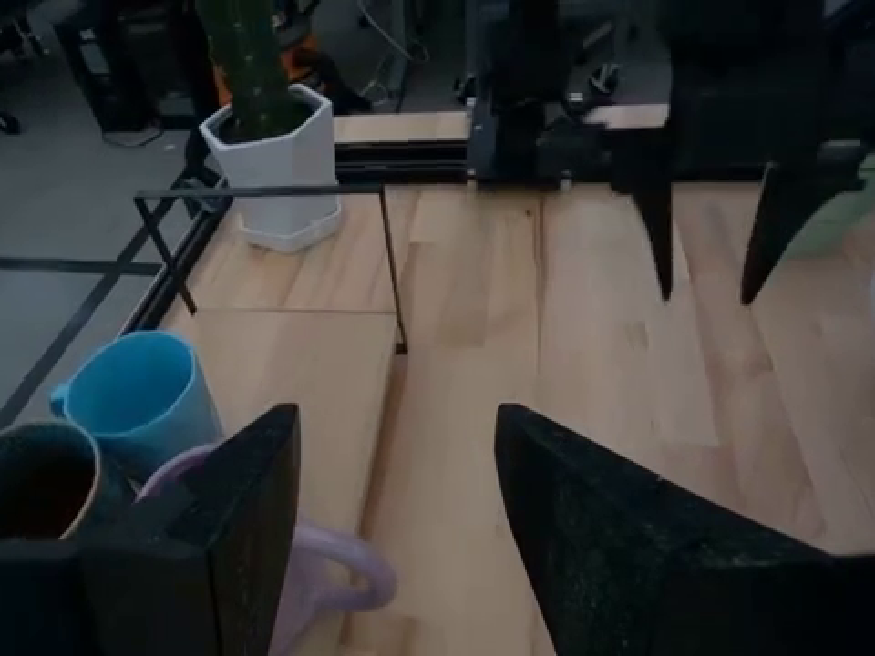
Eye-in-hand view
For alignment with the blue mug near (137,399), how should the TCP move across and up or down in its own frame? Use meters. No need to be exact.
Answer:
0.17 meters left, 0.13 meters down
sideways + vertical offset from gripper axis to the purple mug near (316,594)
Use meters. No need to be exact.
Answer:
0.03 meters left, 0.20 meters down
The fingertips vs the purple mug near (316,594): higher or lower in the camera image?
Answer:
higher
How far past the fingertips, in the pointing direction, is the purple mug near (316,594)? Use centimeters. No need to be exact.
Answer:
17 centimeters
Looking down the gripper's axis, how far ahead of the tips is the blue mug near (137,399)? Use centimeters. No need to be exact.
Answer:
28 centimeters
